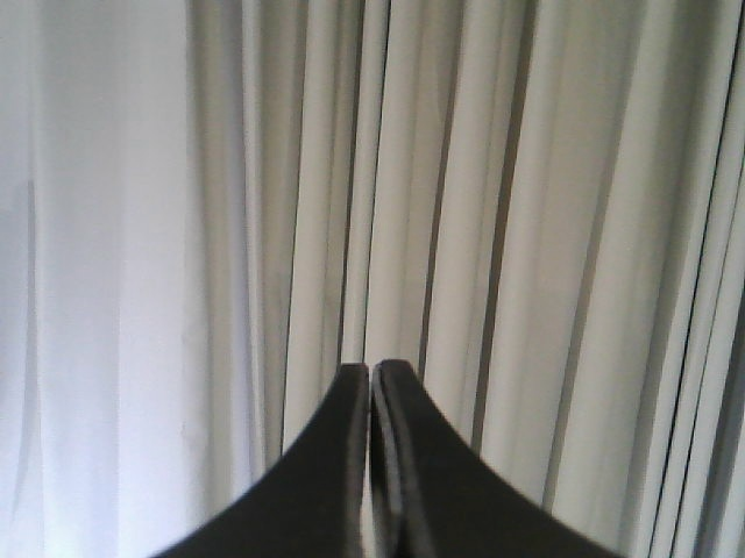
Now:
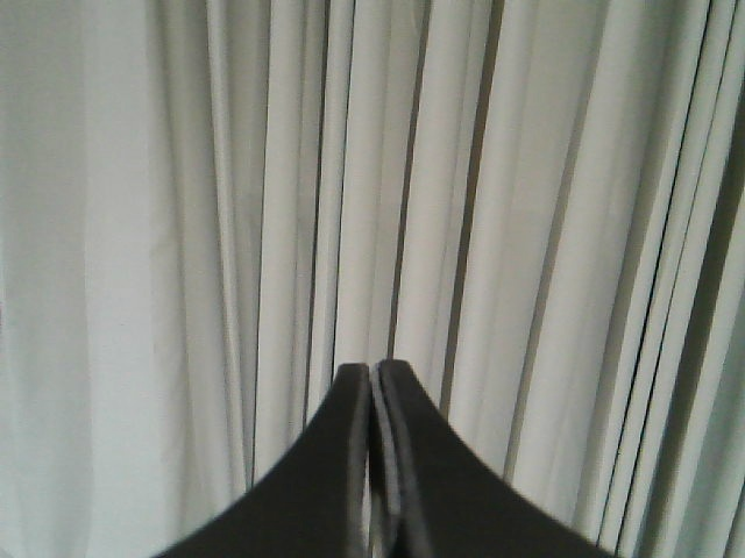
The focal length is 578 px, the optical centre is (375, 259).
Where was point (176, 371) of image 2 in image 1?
[202, 447]
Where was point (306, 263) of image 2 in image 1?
[332, 339]
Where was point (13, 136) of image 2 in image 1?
[61, 222]
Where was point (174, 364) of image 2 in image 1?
[200, 440]
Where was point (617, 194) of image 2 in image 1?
[641, 278]
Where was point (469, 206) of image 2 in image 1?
[493, 287]
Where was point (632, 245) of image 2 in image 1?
[658, 329]
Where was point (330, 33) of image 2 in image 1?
[359, 126]
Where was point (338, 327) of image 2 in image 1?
hidden
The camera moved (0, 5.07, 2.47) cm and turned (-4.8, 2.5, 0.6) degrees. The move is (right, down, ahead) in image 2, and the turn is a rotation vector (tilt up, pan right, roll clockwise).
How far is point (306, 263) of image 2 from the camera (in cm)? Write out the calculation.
Same point in image 1: (332, 339)
Lens distortion: small
With the camera's turn undone = (332, 339) rotated by (4.8, -2.5, -0.6) degrees = (308, 291)
Shift in y = 291 - 263 = 28 px
Pixels from centre = 291 - 259 = 32 px
Depth = (focal length * move down - pixels from centre * move ahead) / shift = (578 * 5.07 - 32 * 2.47) / 28 = (2930.46 - 79.04) / 28 = 2851.42 / 28 = 101.8 cm
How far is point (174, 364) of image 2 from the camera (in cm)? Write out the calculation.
Same point in image 1: (200, 440)
Lens distortion: small
With the camera's turn undone = (200, 440) rotated by (4.8, -2.5, -0.6) degrees = (178, 392)
Shift in y = 392 - 364 = 28 px
Pixels from centre = 392 - 259 = 133 px
Depth = (focal length * move down - pixels from centre * move ahead) / shift = (578 * 5.07 - 133 * 2.47) / 28 = (2930.46 - 328.51) / 28 = 2601.95 / 28 = 92.9 cm
